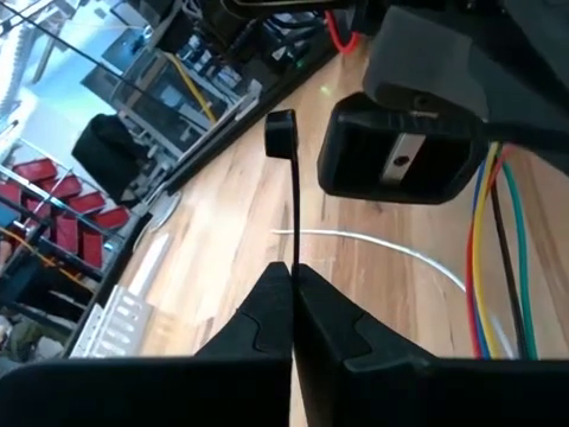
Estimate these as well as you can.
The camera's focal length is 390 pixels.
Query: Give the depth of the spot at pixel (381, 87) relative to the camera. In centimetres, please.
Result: 12.0 cm.
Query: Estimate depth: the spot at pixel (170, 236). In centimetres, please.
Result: 52.7 cm.
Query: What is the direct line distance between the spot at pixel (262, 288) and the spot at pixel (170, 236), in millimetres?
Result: 467 mm.
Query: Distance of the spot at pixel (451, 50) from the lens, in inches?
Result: 3.9 in.
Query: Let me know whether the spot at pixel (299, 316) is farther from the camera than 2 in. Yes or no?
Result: Yes.
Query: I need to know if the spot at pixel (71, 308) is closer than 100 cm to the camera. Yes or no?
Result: No.
